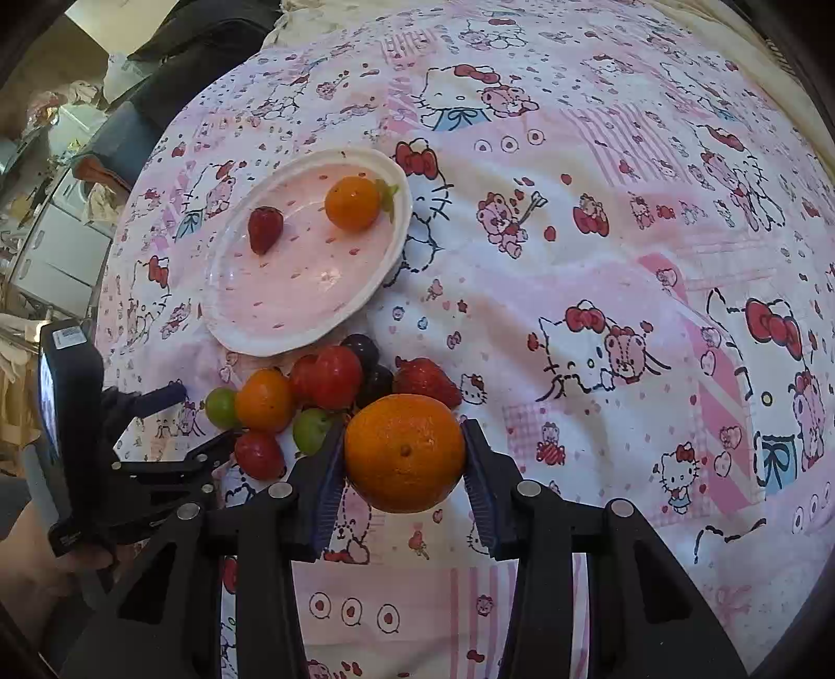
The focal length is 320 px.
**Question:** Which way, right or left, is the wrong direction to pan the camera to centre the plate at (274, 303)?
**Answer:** right

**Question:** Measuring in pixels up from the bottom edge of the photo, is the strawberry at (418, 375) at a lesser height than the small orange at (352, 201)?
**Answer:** yes

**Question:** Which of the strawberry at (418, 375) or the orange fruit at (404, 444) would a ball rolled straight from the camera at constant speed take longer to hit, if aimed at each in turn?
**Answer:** the strawberry

